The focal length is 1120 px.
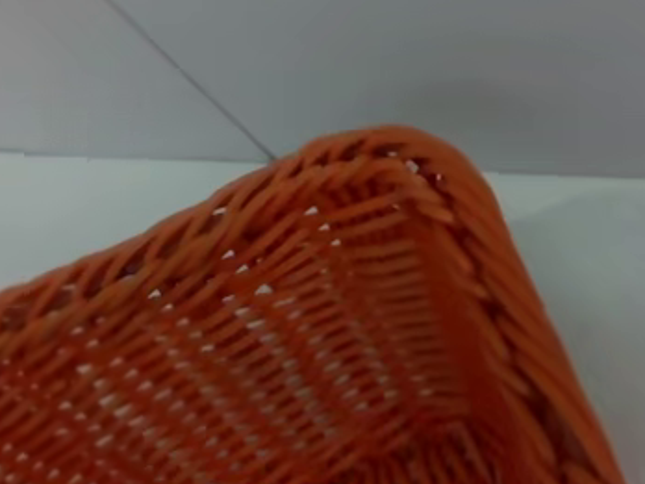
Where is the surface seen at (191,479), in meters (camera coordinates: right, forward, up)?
(-0.043, 0.376, -0.079)

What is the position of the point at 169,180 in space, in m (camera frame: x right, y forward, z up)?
(-0.060, 0.451, 0.024)

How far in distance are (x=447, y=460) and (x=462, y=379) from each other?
0.031 meters

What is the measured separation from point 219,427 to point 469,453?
0.082 metres

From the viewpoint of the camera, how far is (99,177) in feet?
1.552

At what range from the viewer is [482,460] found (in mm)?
339

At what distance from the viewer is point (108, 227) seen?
454mm

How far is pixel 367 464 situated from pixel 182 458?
6.1cm

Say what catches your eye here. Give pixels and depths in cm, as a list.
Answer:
- orange basket (251, 483): 37.4 cm

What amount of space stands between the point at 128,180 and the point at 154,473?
0.137 metres

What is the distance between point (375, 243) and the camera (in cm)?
30.7

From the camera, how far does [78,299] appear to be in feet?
1.032

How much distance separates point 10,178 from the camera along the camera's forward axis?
1.645ft

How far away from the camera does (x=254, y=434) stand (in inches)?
14.46

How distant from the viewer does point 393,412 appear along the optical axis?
0.357m
